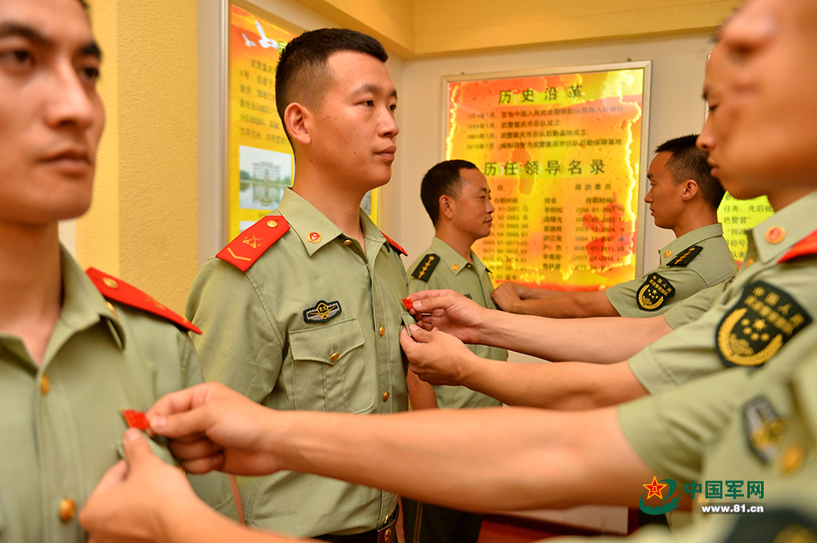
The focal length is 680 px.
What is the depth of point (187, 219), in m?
1.312
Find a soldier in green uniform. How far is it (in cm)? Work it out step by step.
Pixel: (678, 259)
Endpoints: (541, 316), (721, 190)
Size in the image = sqrt((721 - 541)**2 + (316 - 190)**2) = 220 px
Real size ~ 53.5 cm
Distance = focal length * real size / size in the image = 680 * 53.5 / 220 = 165.4 cm
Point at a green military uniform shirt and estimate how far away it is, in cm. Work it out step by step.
Pixel: (308, 352)
Endpoints: (297, 194), (318, 533)
Size in the image = sqrt((318 - 297)**2 + (533 - 194)**2) = 340 px
Real size ~ 47.9 cm
Distance = focal length * real size / size in the image = 680 * 47.9 / 340 = 95.8 cm
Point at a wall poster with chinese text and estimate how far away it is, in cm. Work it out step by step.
Pixel: (556, 169)
Endpoints: (536, 71), (584, 288)
Size in the image = sqrt((584 - 536)**2 + (288 - 71)**2) = 222 px
Real size ~ 70.8 cm
Distance = focal length * real size / size in the image = 680 * 70.8 / 222 = 216.9 cm
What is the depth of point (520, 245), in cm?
224.1
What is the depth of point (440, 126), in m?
2.336
